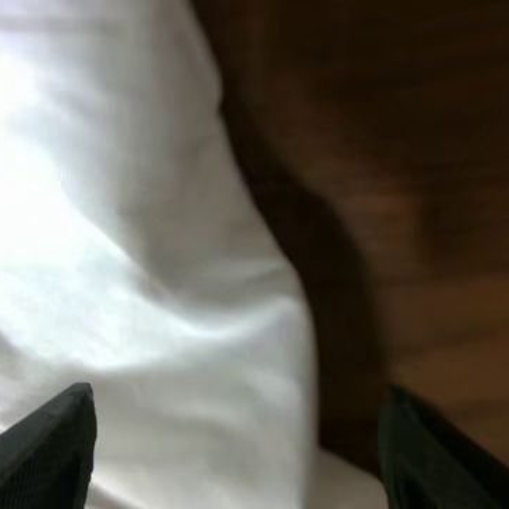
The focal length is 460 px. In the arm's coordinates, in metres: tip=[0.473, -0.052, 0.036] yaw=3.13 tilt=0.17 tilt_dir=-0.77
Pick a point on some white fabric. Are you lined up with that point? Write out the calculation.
White fabric: pixel (33, 249)
Where the gripper would land: (255, 329)
Error right in the picture ≈ -0.068 m
Error up in the picture ≈ 0.020 m
Picture right, in the arm's axes = (cos(yaw), sin(yaw)) = (cos(3.13), sin(3.13)) = (-1.000, 0.012)
Picture up, in the arm's axes = (-sin(yaw), cos(yaw)) = (-0.012, -1.000)
Move = error right × picture right + error up × picture up = -0.068 × (-1.000, 0.012) + 0.020 × (-0.012, -1.000) = (0.068, -0.021) m
Target = tip + move = (0.473, -0.052) + (0.068, -0.021) = (0.541, -0.073) m
Length of the move = √(0.068² + (-0.021)²) = 0.071 m
Lined up (within 0.02 m)? 0.071 ≥ 0.02, so no
